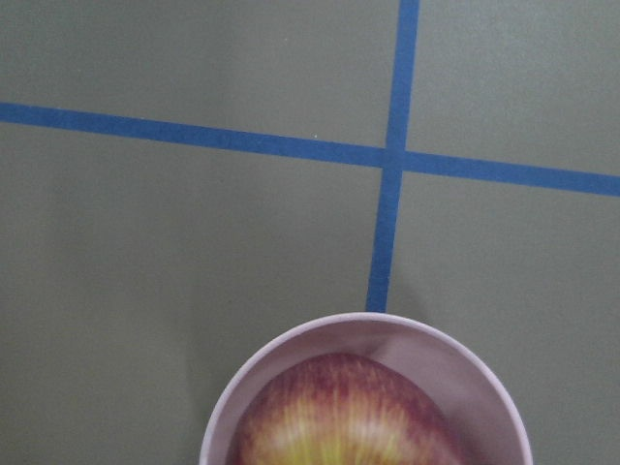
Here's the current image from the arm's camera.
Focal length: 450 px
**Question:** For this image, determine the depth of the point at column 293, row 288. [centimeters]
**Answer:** That's 22.0 centimeters.

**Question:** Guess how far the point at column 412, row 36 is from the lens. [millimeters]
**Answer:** It's 224 millimeters away.

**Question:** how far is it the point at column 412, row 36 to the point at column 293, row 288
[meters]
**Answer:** I get 0.138 meters.

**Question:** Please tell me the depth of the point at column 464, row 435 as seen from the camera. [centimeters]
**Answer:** Estimated at 18.2 centimeters.

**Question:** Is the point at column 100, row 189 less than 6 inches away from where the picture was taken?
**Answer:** no

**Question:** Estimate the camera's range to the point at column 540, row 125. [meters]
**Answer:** The depth is 0.220 meters.

